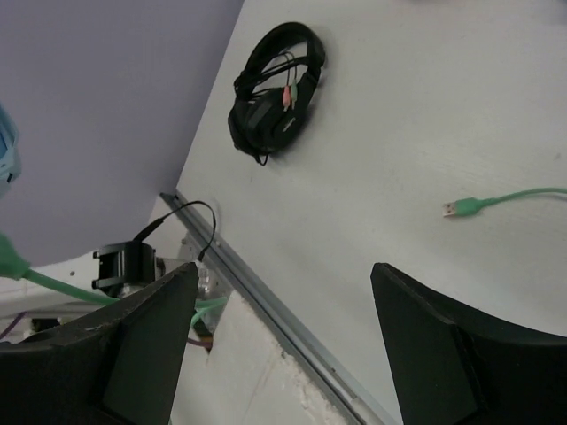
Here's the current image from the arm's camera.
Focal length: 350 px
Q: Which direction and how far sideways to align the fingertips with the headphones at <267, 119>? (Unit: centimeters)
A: 2.2 cm to the left.
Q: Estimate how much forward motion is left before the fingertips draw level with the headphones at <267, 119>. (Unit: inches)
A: Close to 12.2 in.
